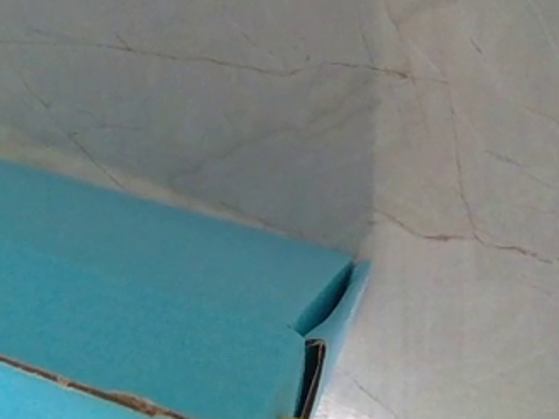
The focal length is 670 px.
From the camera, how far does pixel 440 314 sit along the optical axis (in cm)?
22.3

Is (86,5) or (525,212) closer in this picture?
(525,212)

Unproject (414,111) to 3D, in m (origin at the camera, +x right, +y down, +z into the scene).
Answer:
(0.043, -0.031, 0.216)

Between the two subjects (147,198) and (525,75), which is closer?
(525,75)

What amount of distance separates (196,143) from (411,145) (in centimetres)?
7.4

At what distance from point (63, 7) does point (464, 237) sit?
0.162m

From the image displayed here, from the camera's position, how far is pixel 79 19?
0.782 ft

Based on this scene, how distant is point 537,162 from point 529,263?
3.2cm

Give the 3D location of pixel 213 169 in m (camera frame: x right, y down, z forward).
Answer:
(-0.023, -0.014, 0.235)

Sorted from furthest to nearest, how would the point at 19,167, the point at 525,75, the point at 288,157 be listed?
the point at 19,167, the point at 288,157, the point at 525,75

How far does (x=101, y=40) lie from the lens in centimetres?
23.7

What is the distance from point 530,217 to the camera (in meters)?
0.212

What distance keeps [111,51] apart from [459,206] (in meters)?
0.132

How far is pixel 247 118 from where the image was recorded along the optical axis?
22.9 centimetres

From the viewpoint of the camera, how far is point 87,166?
0.246 meters

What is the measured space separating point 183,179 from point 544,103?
121mm

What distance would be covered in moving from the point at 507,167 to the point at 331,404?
10.1 centimetres

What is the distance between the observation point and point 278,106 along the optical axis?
0.226 metres

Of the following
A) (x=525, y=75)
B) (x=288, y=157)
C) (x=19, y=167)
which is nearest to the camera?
(x=525, y=75)

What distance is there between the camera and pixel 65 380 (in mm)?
85

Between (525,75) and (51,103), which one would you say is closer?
(525,75)

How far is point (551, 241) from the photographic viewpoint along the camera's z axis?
0.212 m

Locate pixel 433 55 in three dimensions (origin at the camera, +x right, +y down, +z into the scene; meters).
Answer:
(0.048, -0.049, 0.212)
